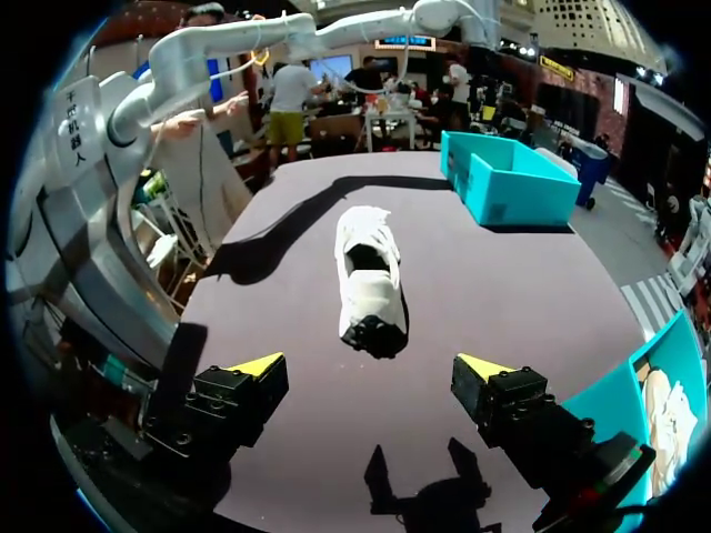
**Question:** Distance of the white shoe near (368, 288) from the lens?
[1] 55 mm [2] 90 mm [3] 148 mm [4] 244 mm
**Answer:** [4]

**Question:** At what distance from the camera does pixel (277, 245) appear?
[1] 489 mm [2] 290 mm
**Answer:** [1]

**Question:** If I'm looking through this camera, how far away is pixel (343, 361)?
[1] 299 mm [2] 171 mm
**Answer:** [1]

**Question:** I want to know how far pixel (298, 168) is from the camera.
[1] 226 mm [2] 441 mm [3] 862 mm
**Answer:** [3]

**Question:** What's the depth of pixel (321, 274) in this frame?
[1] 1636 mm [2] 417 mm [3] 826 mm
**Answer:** [2]

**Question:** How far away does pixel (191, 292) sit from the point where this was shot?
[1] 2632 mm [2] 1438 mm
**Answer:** [2]

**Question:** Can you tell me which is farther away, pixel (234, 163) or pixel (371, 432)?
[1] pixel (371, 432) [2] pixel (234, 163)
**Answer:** [2]

